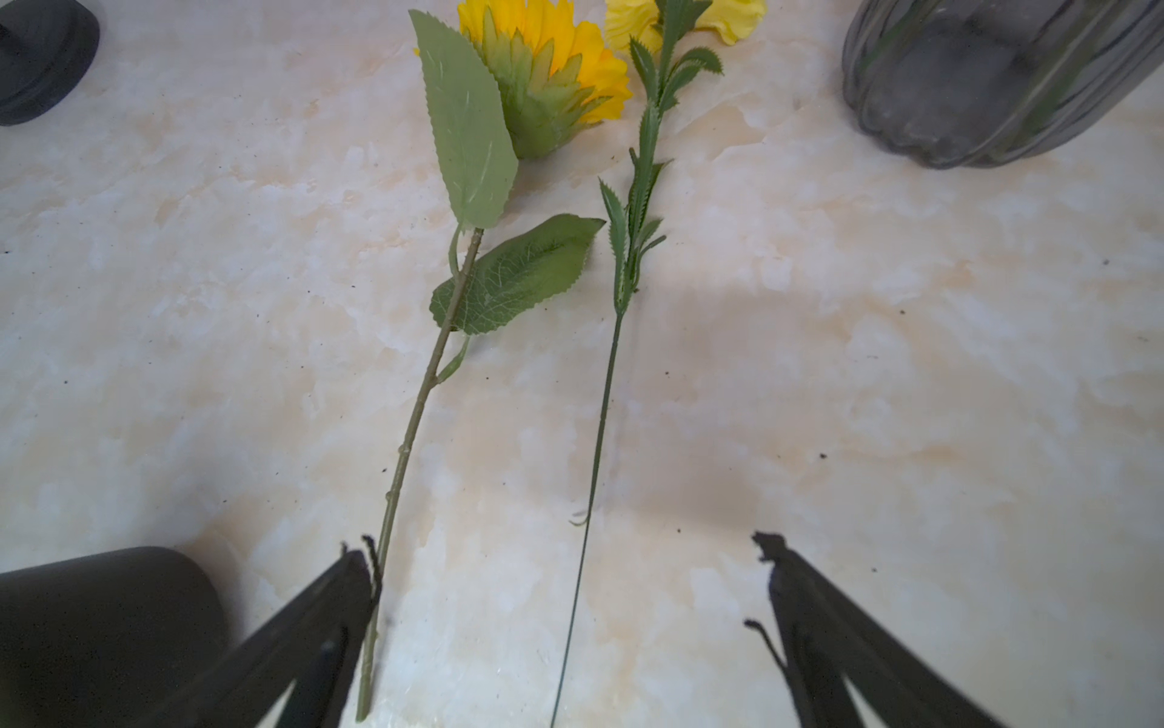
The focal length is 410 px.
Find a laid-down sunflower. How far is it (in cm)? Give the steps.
Position in the image: (559, 74)
Edges: (497, 81), (600, 35)
Size in pixels = √((600 − 497)² + (81 − 35)²) = 113 px
Physical size ≈ 4.8 cm
Distance = focal length × physical size ÷ size in pixels = 410 × 4.8 ÷ 113 = 17.4 cm
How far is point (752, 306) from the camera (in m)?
0.19
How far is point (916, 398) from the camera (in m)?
0.17
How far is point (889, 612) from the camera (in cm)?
15.1
